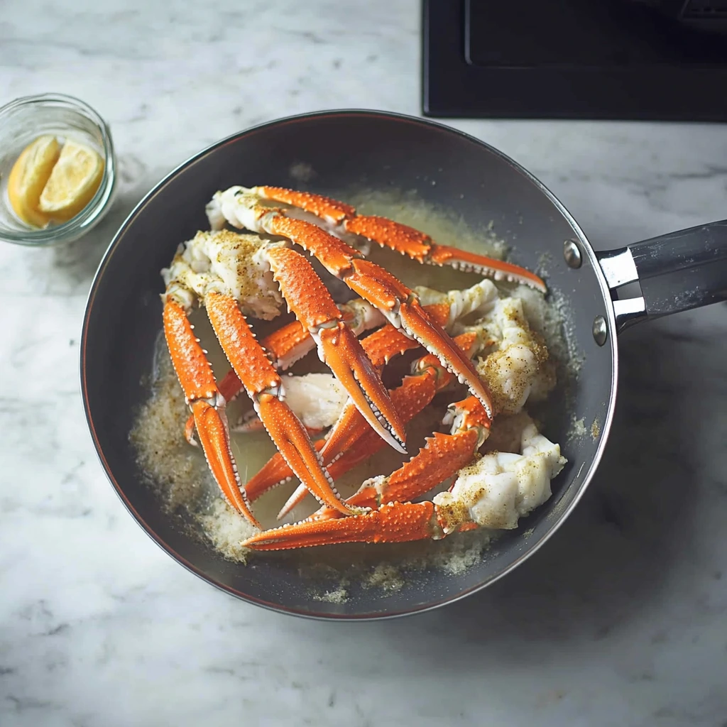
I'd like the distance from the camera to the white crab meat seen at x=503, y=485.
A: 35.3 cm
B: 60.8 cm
B
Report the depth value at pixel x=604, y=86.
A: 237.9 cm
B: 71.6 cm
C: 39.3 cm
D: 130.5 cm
B
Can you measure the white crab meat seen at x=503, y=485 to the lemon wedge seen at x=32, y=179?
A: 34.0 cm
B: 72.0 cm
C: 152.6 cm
A
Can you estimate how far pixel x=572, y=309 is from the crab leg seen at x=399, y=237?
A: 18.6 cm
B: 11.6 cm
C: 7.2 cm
B
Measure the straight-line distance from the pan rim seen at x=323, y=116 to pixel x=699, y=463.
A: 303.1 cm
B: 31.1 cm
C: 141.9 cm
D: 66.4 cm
B
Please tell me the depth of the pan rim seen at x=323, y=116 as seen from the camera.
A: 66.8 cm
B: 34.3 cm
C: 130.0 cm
A
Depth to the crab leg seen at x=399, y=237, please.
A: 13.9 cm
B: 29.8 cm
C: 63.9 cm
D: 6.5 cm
C
